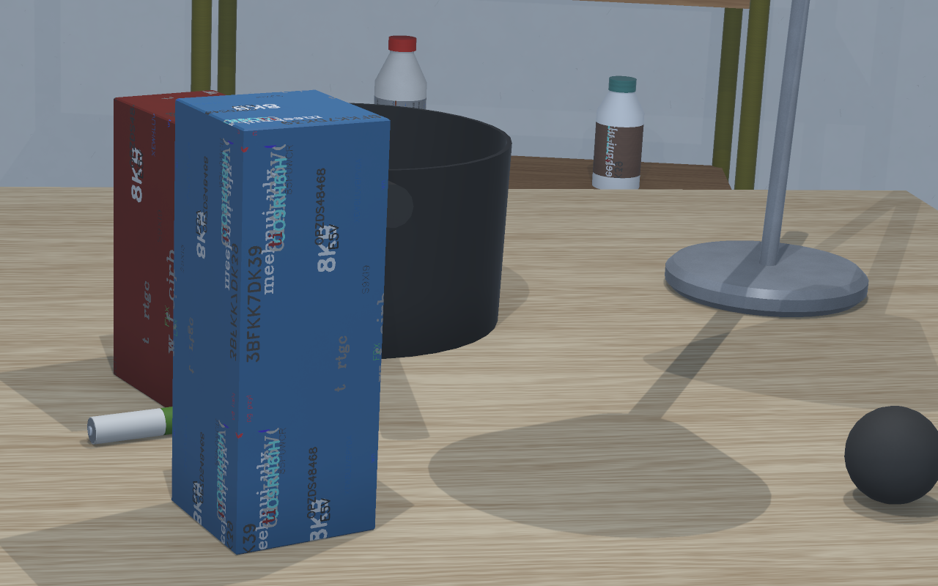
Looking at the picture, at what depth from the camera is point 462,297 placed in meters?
1.276

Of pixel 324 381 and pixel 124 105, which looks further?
pixel 124 105

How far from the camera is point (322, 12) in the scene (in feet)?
12.308

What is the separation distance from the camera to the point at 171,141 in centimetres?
111.0

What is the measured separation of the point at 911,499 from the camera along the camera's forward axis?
1055 mm

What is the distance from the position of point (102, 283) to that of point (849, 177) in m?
2.615

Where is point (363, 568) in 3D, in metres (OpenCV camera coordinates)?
(-0.048, 0.124, 0.961)

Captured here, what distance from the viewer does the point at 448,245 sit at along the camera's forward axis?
1.256 meters

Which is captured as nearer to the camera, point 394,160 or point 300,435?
point 300,435

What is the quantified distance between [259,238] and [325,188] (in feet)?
0.122

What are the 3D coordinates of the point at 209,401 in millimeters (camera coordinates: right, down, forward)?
(-119, 50, 974)

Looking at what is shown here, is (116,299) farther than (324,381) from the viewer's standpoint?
Yes

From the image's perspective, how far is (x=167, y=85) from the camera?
379.1 centimetres

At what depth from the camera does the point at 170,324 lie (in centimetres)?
113.7

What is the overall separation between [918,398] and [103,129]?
276.2 cm

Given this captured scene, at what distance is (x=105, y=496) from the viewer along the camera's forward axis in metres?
1.029

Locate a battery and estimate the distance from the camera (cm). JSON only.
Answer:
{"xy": [130, 425], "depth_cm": 109.8}

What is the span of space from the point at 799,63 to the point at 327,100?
20.88 inches

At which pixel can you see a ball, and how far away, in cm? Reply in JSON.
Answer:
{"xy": [892, 455], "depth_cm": 104.2}
